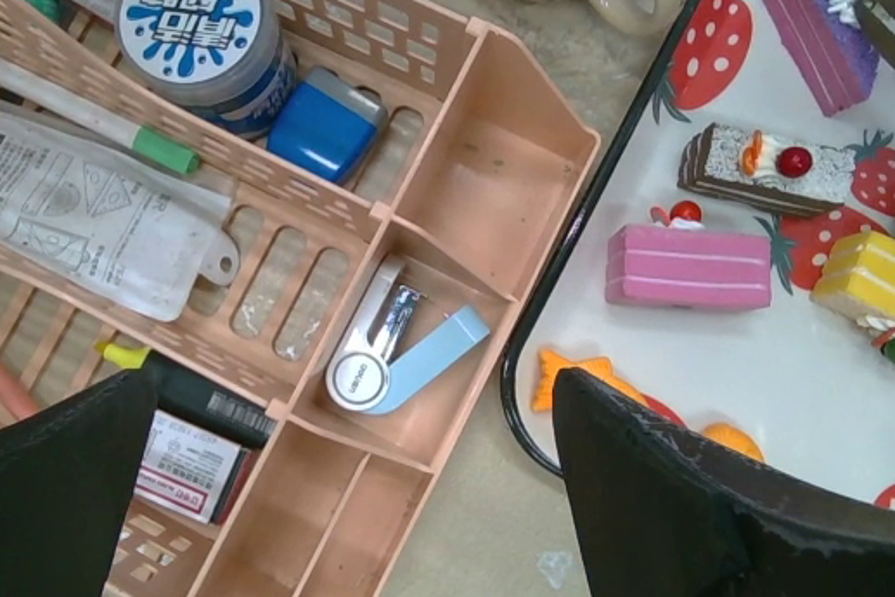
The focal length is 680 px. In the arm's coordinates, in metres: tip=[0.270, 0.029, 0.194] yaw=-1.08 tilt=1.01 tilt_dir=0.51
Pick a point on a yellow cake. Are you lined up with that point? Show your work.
Yellow cake: pixel (876, 281)
Going straight down, the gripper lands at: (375, 387)
Error right in the picture ≈ 0.221 m
Error up in the picture ≈ 0.045 m
Picture right, in the arm's axes = (cos(yaw), sin(yaw)) = (cos(-1.08), sin(-1.08)) = (0.471, -0.882)
Picture up, in the arm's axes = (-sin(yaw), cos(yaw)) = (0.882, 0.471)
Move = error right × picture right + error up × picture up = 0.221 × (0.471, -0.882) + 0.045 × (0.882, 0.471) = (0.144, -0.174) m
Target = tip + move = (0.270, 0.029) + (0.144, -0.174) = (0.414, -0.145) m
Length of the move = √(0.144² + (-0.174)²) = 0.226 m
Lined up (within 0.02 m)? 0.226 ≥ 0.02, so no
